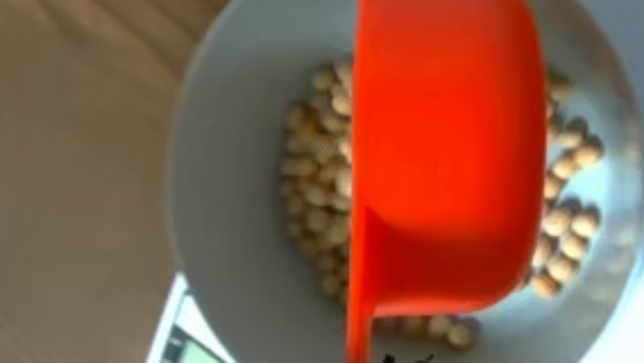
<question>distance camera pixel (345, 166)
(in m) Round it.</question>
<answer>Around 0.21 metres</answer>
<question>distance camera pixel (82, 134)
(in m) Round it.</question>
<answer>Around 0.32 metres</answer>
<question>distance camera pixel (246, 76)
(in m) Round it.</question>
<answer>Around 0.20 metres</answer>
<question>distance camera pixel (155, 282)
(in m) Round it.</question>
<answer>Around 0.30 metres</answer>
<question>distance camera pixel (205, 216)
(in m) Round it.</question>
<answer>Around 0.20 metres</answer>
